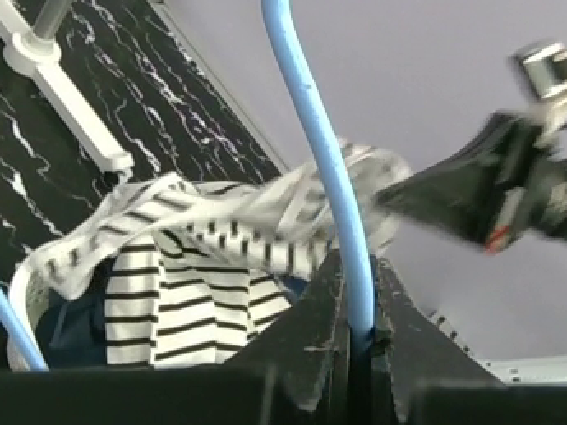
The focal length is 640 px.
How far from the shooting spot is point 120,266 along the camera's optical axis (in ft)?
1.714

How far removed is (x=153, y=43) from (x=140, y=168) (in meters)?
0.270

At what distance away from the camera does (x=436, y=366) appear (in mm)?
80

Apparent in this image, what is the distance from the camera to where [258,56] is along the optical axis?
107.3 cm

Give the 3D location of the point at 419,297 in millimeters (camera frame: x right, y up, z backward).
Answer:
(24, -15, -109)

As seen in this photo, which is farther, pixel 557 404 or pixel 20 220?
pixel 20 220

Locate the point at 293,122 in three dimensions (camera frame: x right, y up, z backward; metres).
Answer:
(0.018, 0.149, -1.056)

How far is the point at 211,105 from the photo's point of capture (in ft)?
3.219

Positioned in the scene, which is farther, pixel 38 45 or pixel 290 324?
pixel 38 45

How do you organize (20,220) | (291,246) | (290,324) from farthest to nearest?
1. (20,220)
2. (291,246)
3. (290,324)

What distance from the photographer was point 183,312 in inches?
21.40

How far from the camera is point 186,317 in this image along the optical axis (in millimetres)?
546

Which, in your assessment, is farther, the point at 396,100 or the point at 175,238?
the point at 396,100

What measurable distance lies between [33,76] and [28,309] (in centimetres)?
35.7

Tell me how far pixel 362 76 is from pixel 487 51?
20.1 centimetres

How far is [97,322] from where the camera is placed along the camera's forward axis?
0.547 m

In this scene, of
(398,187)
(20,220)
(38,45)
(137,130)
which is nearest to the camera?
(398,187)

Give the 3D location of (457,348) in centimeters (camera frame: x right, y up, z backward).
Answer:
(2.4, -1.9, -8.7)

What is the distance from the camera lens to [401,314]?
10.6cm

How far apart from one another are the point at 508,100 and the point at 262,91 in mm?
414

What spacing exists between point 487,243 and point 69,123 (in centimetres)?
52.6

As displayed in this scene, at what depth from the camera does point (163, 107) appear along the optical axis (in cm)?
91.4

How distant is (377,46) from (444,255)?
0.336 metres
